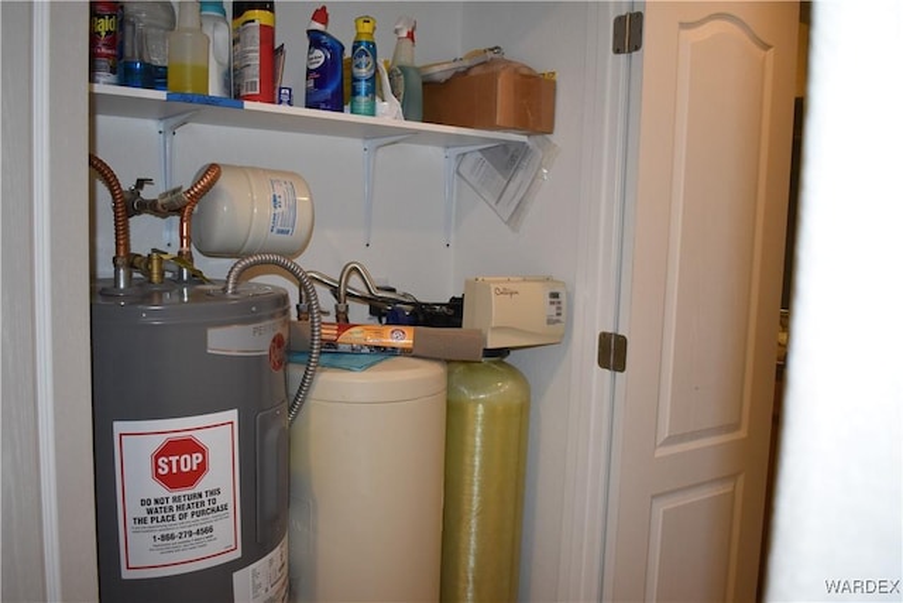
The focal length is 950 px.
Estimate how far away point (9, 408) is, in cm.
160.0
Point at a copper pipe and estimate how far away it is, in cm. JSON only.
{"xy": [116, 206], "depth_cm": 220.0}
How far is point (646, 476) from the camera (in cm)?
263.4
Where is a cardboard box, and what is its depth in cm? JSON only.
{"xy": [493, 100], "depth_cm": 262.0}
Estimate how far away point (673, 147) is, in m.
2.540
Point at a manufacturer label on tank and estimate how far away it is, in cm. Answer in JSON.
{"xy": [177, 493], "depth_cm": 202.4}
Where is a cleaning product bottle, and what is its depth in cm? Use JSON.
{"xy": [407, 72], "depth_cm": 271.3}
